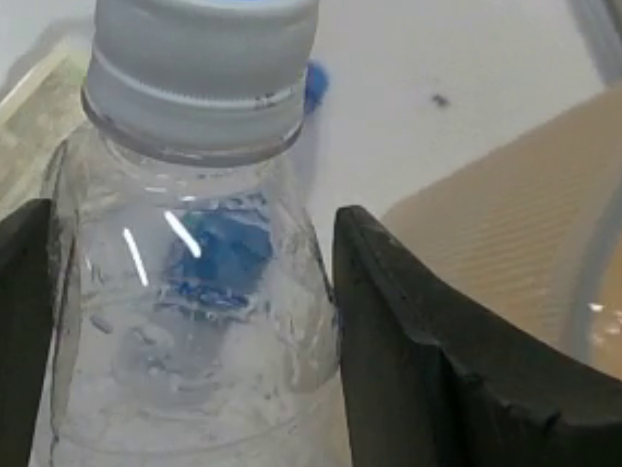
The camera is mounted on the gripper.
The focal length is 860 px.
Which is nearer to the camera, would you say: the surface at x=387, y=457 or the surface at x=134, y=184?
Answer: the surface at x=387, y=457
Checking: how far is the surface at x=448, y=208 from my camera right now? (Unit: inches)
Answer: about 18.2 inches
depth from camera for the surface at x=160, y=352
(Unit: inches)
Answer: about 5.2 inches
What depth would a depth sensor at the camera report for the surface at x=210, y=330? (Unit: inches)
Answer: about 5.2 inches
Tell me how far into the scene the surface at x=145, y=354 sits, measured from the camera. (Unit: inches)
Answer: about 5.2 inches
Length of the straight line joining the surface at x=134, y=184 and the surface at x=151, y=182? (Unit: inches)
Answer: about 0.1 inches
